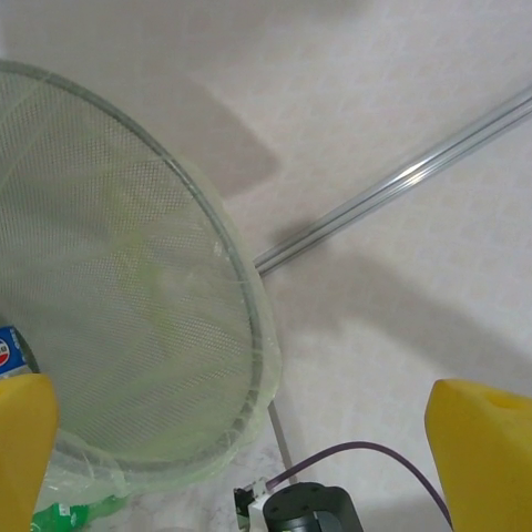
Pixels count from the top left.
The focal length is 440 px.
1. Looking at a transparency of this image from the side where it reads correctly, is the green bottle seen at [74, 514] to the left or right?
left
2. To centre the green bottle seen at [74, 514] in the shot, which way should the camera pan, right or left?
left
